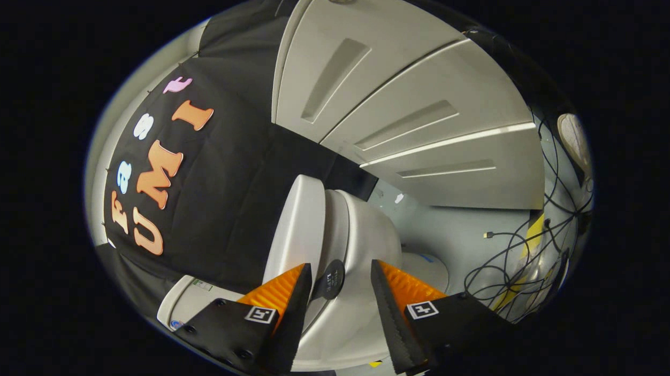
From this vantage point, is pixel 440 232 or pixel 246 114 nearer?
pixel 440 232

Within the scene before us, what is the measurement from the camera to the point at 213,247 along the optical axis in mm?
895

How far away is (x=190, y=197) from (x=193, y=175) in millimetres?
156

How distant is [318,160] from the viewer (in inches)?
42.13

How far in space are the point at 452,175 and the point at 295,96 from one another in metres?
0.331

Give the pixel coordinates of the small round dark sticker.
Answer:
[331,279]

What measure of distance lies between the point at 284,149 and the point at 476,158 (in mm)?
954

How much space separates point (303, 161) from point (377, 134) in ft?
2.613

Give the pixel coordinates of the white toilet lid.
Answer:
(298, 227)

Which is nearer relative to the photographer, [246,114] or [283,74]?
[283,74]

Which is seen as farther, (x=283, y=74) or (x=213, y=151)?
(x=213, y=151)

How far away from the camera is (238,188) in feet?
3.010

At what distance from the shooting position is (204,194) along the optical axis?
2.707 ft

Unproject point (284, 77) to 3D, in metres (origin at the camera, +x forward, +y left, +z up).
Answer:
(0.197, 0.074, 0.184)

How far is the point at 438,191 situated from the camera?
405mm

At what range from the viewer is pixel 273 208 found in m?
1.025

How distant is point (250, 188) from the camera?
946 mm

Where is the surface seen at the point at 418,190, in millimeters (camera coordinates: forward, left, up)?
(472, -244, -6)

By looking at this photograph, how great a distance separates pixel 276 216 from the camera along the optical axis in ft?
3.428
